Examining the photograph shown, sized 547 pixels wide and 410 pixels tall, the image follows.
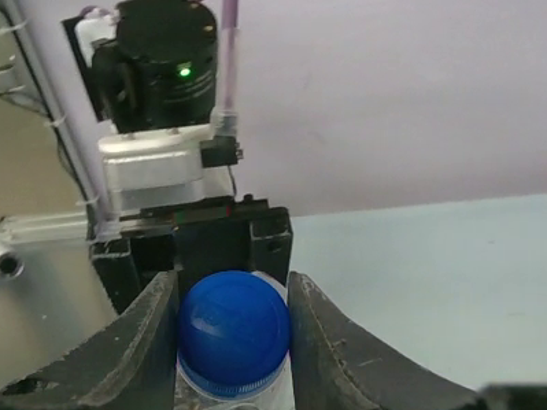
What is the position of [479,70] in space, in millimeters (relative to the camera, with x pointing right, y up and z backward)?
(306, 200, -823)

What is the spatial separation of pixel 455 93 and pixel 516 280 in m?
0.296

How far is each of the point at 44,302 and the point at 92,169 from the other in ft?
0.799

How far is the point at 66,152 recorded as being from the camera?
89.3 cm

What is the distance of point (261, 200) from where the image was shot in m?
0.290

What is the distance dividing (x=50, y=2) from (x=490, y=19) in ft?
2.059

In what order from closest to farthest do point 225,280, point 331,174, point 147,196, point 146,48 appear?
1. point 225,280
2. point 147,196
3. point 146,48
4. point 331,174

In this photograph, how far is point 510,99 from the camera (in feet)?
2.788

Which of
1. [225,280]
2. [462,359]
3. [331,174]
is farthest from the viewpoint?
[331,174]

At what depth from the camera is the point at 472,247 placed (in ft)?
2.643

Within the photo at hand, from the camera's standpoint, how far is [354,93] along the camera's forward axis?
850 mm

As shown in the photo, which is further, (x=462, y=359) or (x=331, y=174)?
(x=331, y=174)

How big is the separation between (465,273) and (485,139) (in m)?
0.251

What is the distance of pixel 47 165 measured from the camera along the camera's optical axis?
0.945 meters

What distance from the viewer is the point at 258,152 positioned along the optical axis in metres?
0.920

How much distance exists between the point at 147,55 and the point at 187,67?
2.1 cm

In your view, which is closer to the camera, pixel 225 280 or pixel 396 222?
pixel 225 280

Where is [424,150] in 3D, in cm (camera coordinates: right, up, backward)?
(24.9, 9.1, -90.8)

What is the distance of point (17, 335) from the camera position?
0.783 m

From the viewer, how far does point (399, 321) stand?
713 mm

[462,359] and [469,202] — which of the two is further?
[469,202]

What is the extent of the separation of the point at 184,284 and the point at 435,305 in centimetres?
50.5

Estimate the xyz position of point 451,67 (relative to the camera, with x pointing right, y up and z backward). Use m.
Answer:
(0.265, 0.204, -0.820)
